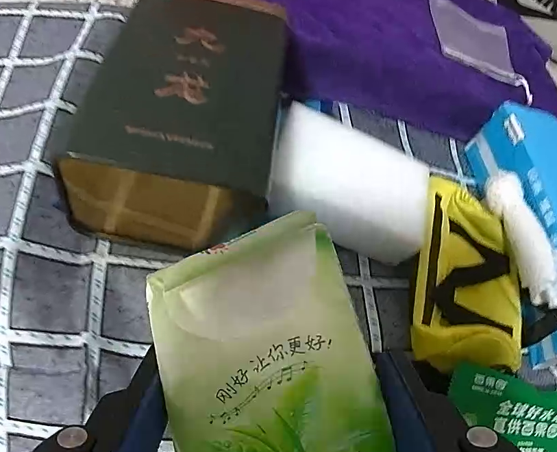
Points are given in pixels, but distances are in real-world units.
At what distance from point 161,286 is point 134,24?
0.125 metres

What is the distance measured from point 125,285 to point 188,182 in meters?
0.062

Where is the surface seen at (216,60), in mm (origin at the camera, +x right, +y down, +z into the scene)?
(-25, -68, 162)

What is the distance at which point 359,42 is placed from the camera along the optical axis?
11.32 inches

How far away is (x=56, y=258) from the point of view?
163mm

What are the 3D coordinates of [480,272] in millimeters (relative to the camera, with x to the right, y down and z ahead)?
(106, 23, 202)

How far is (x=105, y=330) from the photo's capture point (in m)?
0.155

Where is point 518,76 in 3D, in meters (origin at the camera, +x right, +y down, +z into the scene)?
(0.216, -0.138, 0.319)

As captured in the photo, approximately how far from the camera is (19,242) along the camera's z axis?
0.511ft

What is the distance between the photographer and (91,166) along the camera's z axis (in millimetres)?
131

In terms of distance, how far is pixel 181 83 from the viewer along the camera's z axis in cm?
15.1

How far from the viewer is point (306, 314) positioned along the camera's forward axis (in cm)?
10.5

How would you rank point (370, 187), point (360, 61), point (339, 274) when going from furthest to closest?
point (360, 61) > point (370, 187) > point (339, 274)

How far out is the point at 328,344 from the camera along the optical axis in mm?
102

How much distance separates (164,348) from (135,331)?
0.071m

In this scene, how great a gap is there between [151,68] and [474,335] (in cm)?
17.7

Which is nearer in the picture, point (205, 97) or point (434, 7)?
point (205, 97)

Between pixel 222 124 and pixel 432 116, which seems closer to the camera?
pixel 222 124

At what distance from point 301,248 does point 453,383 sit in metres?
0.111

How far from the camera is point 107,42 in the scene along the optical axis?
216 mm

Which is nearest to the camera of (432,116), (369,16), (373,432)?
(373,432)

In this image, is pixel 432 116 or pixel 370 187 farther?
pixel 432 116

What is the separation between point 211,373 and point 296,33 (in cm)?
19.1
